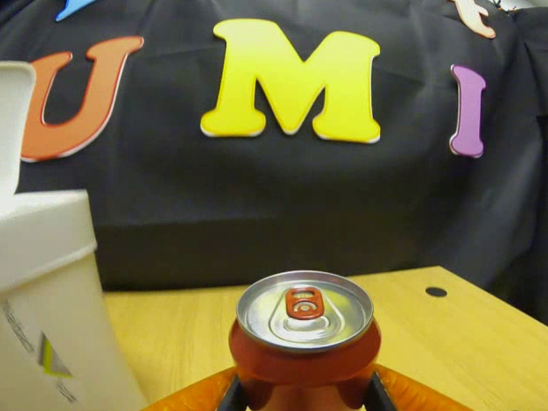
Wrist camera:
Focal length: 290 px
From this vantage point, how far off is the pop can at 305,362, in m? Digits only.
0.082

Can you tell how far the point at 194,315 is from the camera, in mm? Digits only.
475

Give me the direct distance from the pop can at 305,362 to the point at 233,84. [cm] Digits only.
51.9

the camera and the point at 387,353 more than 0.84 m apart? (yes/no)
No.

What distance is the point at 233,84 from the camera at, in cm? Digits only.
48.2

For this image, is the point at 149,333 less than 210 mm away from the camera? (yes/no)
No.

